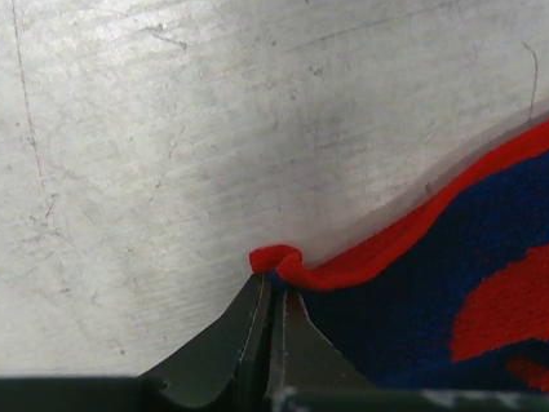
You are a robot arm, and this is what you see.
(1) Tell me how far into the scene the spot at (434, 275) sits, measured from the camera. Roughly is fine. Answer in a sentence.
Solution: Along the camera's viewing axis, the spot at (434, 275) is 144 mm out.
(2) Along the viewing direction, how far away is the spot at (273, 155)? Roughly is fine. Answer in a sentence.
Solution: The range from the camera to the spot at (273, 155) is 138 mm.
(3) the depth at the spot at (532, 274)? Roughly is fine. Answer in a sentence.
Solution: The spot at (532, 274) is at a depth of 140 mm.
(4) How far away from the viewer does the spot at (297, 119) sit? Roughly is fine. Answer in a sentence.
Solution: The depth of the spot at (297, 119) is 134 mm.
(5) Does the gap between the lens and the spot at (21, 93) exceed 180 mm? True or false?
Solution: False
